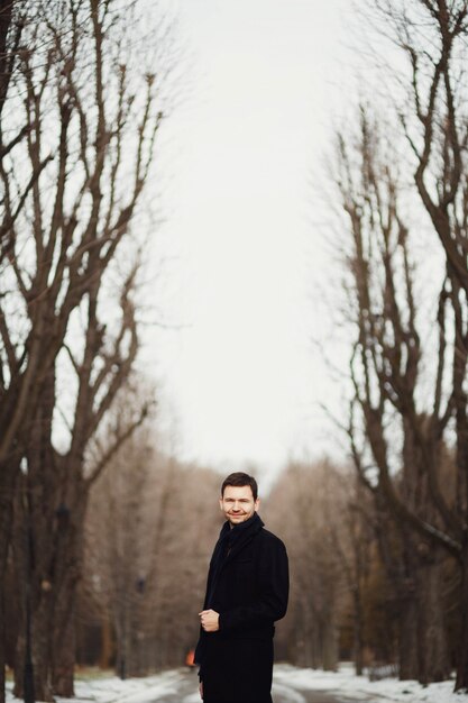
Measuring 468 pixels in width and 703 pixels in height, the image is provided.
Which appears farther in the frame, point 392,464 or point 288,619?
point 288,619

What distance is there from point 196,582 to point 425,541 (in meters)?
38.6

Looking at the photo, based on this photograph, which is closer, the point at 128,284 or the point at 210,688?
the point at 210,688

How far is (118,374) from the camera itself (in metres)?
20.6

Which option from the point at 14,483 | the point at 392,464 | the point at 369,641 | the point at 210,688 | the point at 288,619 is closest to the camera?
the point at 210,688

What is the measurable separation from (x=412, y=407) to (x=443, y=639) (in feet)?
23.9

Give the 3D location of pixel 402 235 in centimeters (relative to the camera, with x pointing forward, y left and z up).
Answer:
(2169, -340, 235)

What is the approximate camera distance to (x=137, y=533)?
39.8 m

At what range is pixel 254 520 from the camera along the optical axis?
4953 millimetres

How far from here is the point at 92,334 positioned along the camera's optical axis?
810 inches

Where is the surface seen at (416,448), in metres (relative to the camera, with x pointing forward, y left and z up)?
(25.94, -4.42, -2.35)

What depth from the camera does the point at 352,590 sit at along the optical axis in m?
39.2

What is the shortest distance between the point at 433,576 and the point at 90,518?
868 inches

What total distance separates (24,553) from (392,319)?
823 cm

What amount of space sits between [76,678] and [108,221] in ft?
63.4

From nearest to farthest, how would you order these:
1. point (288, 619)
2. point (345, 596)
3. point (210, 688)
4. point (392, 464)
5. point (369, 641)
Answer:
point (210, 688) < point (392, 464) < point (369, 641) < point (345, 596) < point (288, 619)

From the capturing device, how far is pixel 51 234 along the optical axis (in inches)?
547

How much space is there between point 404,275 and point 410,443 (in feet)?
17.9

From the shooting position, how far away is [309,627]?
56594mm

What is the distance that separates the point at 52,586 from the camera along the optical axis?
63.9ft

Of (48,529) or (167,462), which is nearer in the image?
(48,529)

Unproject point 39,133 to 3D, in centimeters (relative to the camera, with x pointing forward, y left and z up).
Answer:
(1395, 252, 284)

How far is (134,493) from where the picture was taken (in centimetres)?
3922
